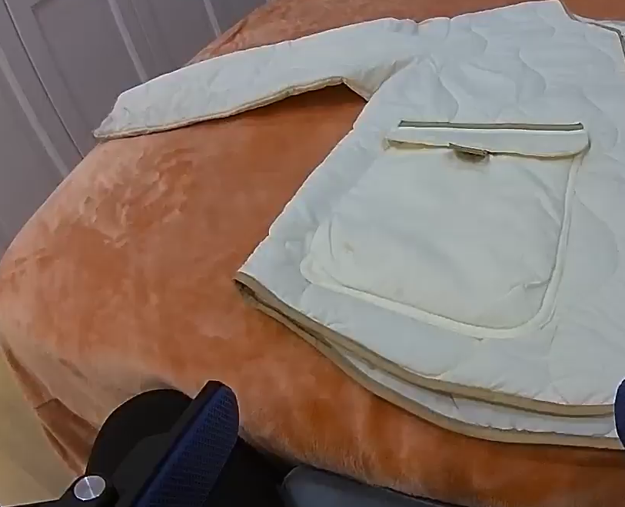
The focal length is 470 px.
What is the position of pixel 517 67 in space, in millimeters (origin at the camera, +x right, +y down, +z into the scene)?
(202, -193, 429)

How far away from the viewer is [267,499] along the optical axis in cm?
25.5

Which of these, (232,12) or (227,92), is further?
(232,12)

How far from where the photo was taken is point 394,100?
0.430 meters

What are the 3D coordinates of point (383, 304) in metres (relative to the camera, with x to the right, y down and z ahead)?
(0.040, 0.029, 0.268)

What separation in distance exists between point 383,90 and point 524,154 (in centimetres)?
17.8

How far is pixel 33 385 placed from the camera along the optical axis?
0.473m

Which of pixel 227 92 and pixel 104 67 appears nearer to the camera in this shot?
pixel 227 92

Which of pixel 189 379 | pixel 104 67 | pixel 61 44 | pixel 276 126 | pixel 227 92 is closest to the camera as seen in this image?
pixel 189 379

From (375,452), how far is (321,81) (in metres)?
0.369

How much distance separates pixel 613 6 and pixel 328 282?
0.659m

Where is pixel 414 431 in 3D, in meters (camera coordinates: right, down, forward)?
(0.051, 0.096, 0.239)

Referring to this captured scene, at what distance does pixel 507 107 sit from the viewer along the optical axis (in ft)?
1.264

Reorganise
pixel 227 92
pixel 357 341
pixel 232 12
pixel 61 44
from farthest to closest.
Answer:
pixel 232 12 → pixel 61 44 → pixel 227 92 → pixel 357 341

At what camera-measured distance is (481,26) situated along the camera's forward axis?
0.518m

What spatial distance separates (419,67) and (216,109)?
24.2cm

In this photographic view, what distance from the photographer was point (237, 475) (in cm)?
25.8

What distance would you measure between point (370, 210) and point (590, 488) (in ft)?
0.729

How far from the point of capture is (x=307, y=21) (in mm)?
753

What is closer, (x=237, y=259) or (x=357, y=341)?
(x=357, y=341)

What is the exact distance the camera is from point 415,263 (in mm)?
276

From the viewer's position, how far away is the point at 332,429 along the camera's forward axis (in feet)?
0.841

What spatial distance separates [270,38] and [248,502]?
687 mm
